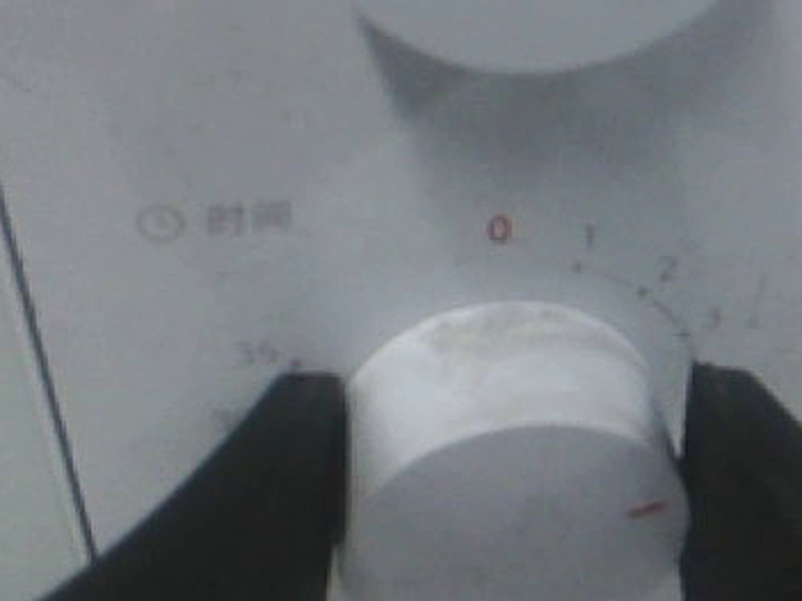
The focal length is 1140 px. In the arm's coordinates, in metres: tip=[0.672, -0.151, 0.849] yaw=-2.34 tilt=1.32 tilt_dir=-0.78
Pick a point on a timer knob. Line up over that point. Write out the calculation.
Timer knob: at (503, 442)
Spot straight below the gripper: (510, 452)
Error right in the picture ≈ -0.002 m
Error up in the picture ≈ -0.007 m
Picture right, in the arm's axes = (cos(yaw), sin(yaw)) = (cos(-2.34), sin(-2.34)) = (-0.696, -0.718)
Picture up, in the arm's axes = (-sin(yaw), cos(yaw)) = (0.718, -0.696)
Move = error right × picture right + error up × picture up = -0.002 × (-0.696, -0.718) + (-0.007) × (0.718, -0.696) = (-0.004, 0.006) m
Goal = tip + move = (0.672, -0.151) + (-0.004, 0.006) = (0.668, -0.145) m
Length of the move = √((-0.004)² + 0.006²) = 0.007 m
Lined up before the move (within 0.02 m)? 0.007 < 0.02, so yes
